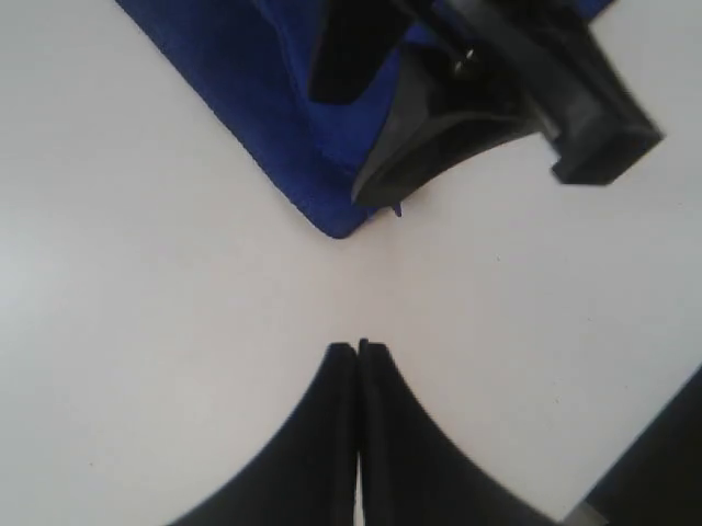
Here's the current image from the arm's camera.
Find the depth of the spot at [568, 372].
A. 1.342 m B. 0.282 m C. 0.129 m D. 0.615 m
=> B
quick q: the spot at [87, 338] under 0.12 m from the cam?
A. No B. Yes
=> A
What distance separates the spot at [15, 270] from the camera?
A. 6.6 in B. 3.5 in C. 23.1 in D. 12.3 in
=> D
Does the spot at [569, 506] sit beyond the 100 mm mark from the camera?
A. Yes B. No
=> A
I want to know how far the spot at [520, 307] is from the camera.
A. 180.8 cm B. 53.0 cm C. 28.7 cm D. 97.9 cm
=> C
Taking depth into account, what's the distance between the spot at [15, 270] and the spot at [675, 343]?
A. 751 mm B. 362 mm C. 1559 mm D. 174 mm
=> B
